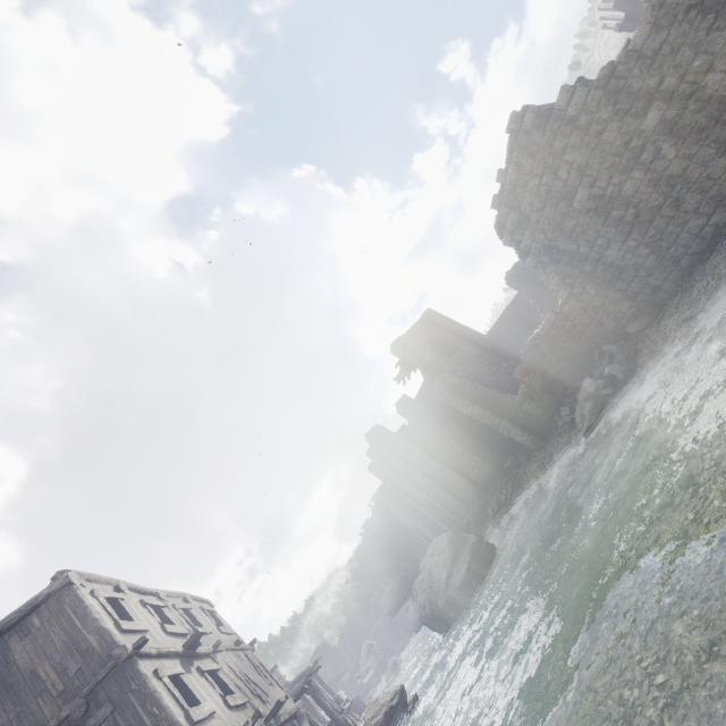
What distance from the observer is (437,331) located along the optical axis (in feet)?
110

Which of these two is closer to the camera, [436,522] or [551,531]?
[551,531]

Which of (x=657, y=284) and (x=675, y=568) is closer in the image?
(x=675, y=568)

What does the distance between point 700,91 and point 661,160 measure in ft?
5.44

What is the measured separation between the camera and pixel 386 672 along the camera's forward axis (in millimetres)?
40156

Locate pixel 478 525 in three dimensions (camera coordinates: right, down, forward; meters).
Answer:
(9.32, 13.18, 29.39)

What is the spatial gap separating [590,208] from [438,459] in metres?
23.0

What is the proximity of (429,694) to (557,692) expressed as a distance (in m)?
13.9

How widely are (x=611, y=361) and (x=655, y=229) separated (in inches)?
198

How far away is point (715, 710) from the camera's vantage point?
13.5 ft

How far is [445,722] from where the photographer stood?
42.9ft

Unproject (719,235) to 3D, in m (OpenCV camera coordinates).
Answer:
(10.63, -3.80, 10.82)

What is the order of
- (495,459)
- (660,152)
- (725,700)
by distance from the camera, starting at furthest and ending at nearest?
(495,459)
(660,152)
(725,700)

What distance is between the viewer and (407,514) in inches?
1896

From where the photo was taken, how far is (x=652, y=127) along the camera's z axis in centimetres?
1029

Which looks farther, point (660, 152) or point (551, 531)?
point (551, 531)

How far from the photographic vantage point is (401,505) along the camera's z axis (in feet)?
159

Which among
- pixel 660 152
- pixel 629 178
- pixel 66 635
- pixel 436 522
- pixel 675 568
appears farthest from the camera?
pixel 436 522

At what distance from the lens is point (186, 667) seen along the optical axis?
9734 mm

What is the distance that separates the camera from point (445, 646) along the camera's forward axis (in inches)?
829

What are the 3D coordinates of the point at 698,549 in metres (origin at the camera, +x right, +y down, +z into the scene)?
(5.49, 3.05, 5.94)

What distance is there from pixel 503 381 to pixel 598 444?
11.1m

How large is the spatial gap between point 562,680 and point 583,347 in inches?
483
